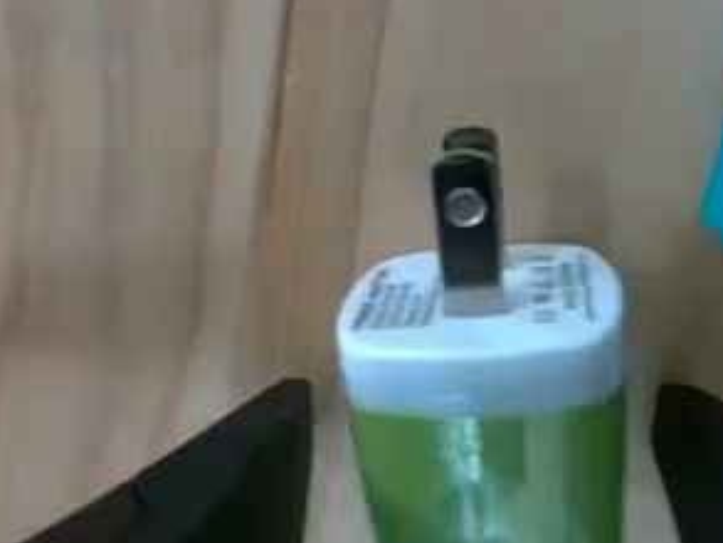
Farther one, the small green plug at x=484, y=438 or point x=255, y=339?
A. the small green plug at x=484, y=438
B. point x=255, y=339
B
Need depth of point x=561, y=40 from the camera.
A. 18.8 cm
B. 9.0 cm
B
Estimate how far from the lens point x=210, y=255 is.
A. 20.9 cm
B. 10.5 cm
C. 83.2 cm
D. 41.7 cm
B
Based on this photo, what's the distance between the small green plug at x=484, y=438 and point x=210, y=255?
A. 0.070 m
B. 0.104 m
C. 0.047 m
C
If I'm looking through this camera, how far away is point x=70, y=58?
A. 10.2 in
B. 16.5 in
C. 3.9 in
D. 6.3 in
C
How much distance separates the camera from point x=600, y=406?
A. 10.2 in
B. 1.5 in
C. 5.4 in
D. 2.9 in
D
